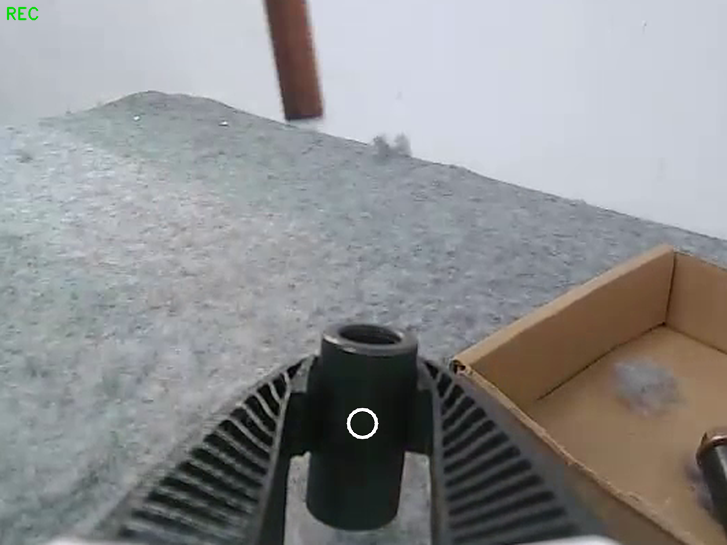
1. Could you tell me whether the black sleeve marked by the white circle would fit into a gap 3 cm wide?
yep
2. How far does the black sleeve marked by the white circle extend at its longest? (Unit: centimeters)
3.9
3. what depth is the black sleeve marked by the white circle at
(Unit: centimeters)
11.5
